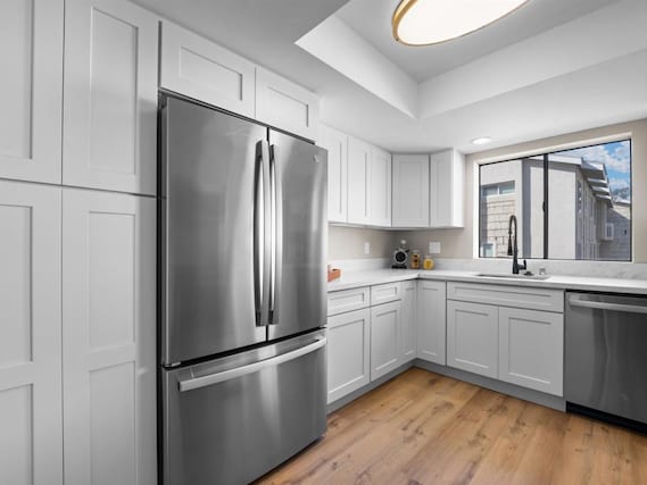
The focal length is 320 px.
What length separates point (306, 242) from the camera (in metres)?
1.84

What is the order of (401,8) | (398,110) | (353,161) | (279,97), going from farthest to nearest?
(353,161)
(398,110)
(279,97)
(401,8)

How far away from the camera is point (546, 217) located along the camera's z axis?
305 cm

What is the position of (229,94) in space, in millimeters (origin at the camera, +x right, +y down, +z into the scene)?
(-479, -756, 1667)

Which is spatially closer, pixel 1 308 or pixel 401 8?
pixel 1 308

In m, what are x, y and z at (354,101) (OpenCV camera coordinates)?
(0.22, -0.98, 2.24)

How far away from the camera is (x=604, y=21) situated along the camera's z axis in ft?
5.50

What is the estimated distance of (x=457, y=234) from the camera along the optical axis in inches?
138

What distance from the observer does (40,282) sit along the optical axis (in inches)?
45.2

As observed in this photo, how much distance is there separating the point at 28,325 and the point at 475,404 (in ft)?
8.73

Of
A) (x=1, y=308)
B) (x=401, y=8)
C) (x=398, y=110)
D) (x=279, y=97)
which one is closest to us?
(x=1, y=308)

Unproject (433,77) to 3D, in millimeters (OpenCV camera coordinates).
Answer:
(845, -1258, 2428)

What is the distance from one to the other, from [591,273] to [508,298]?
85 cm

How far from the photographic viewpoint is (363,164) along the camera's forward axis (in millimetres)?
3065

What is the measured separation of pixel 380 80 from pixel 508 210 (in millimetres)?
2086

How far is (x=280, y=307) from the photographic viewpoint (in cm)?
169

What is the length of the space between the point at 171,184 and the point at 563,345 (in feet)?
8.83

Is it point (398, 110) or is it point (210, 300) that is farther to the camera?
point (398, 110)

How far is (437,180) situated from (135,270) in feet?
9.68

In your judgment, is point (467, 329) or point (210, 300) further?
point (467, 329)

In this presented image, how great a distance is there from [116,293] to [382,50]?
6.84 ft

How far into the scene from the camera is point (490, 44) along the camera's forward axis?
6.63 feet

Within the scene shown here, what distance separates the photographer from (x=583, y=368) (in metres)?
2.15
